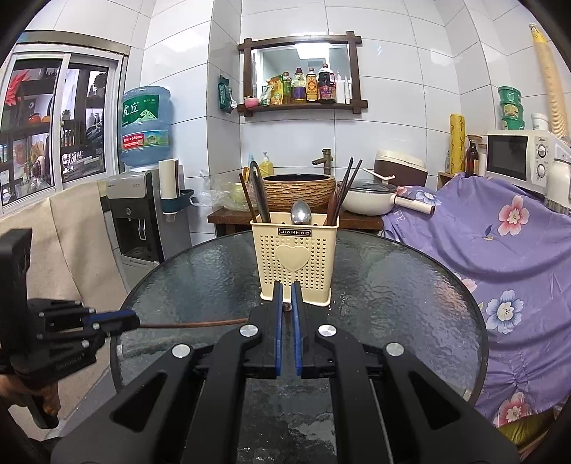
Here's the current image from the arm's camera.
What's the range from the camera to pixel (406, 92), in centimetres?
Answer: 101.3 centimetres
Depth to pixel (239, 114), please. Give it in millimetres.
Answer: 1258 millimetres
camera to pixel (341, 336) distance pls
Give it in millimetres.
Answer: 76 millimetres
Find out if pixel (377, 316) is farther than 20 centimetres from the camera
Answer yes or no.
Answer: Yes
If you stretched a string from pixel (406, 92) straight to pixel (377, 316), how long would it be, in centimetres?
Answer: 134.7 centimetres
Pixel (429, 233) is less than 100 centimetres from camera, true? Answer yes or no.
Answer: Yes
